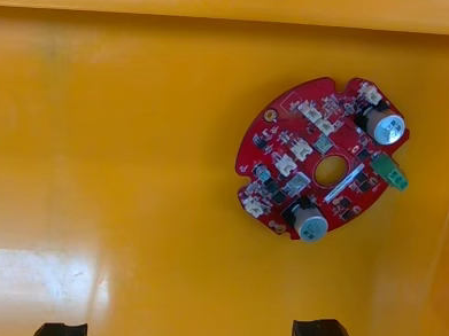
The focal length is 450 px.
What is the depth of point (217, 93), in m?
0.230
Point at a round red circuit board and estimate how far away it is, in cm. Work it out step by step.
Pixel: (281, 157)
Edges: (241, 204), (396, 108)
Size in pixels = √((396 − 241)² + (204 − 108)²) = 182 px
Real size ≈ 9.1 cm
Depth = focal length × real size / size in pixels = 450 × 9.1 / 182 = 22.5 cm
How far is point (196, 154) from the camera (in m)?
0.240
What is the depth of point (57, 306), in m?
0.267
